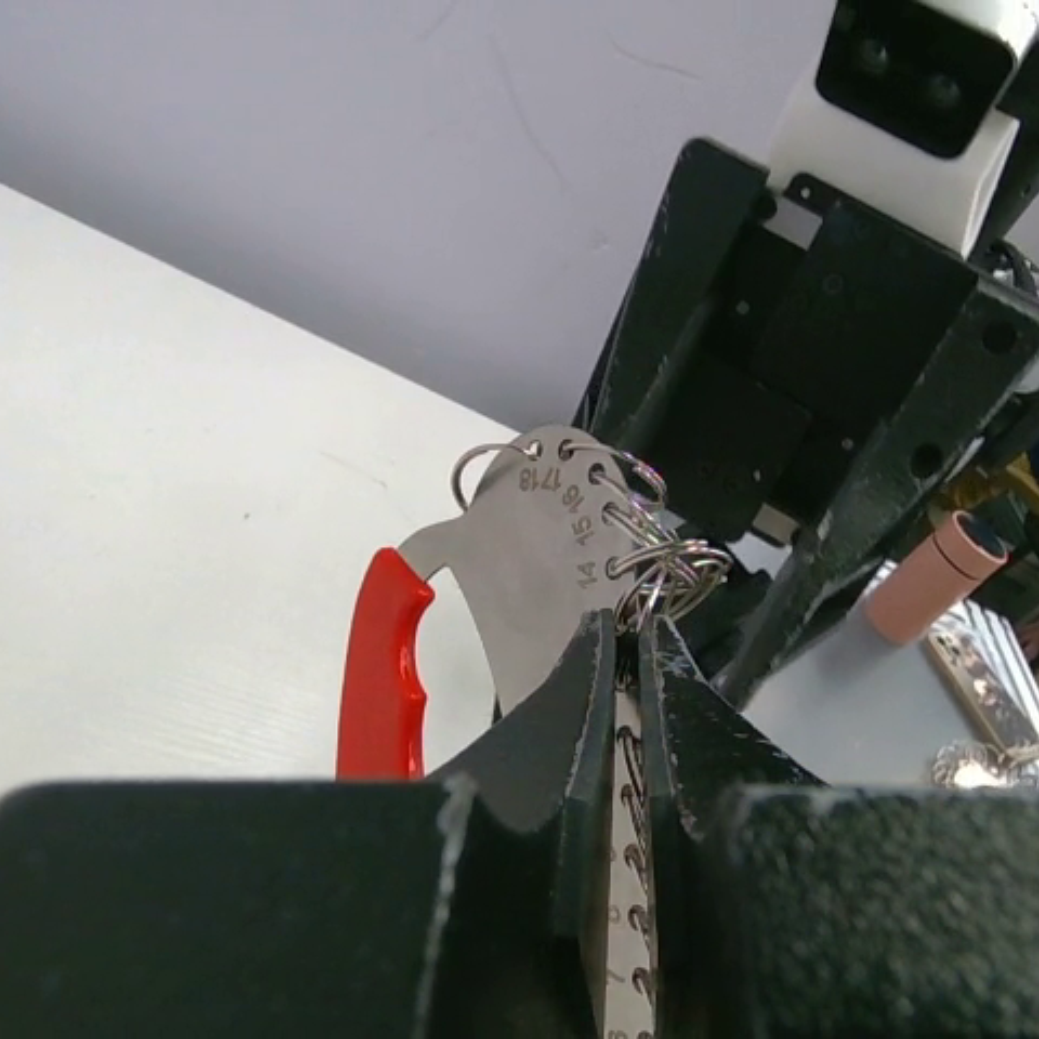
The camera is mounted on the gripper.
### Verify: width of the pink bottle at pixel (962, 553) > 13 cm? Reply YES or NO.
NO

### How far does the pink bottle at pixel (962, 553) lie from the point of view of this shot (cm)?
77.6 cm

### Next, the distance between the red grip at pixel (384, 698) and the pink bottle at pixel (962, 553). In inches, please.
26.9 in

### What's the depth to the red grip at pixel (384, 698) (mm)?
192 mm

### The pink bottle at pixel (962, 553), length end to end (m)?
0.144 m

